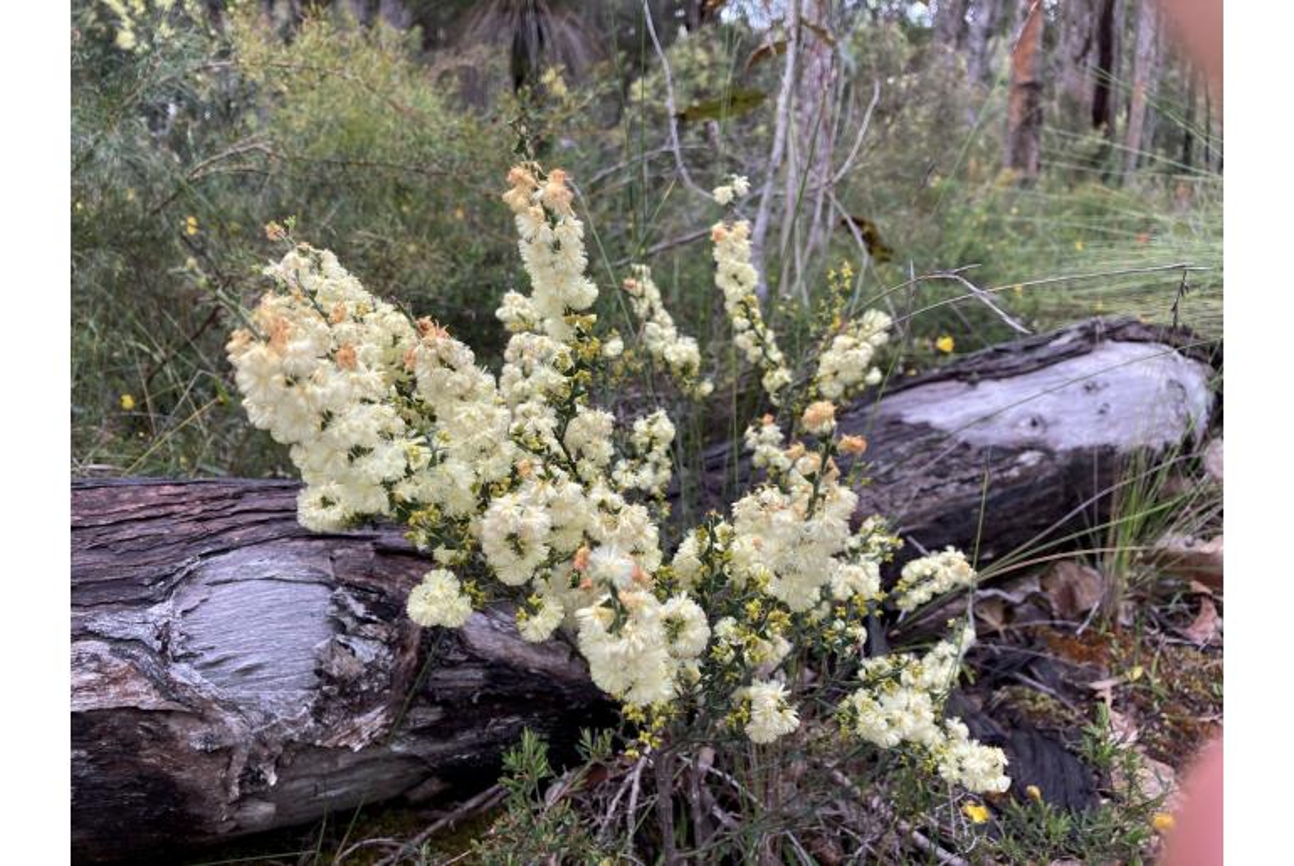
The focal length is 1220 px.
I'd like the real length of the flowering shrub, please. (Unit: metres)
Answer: Maybe 0.359 meters.
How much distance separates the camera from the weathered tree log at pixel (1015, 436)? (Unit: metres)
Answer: I'd say 0.843 meters.
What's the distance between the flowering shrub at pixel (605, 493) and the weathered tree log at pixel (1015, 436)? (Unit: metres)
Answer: Best guess: 0.435 meters.
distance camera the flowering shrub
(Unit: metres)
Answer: About 0.504 meters from the camera.
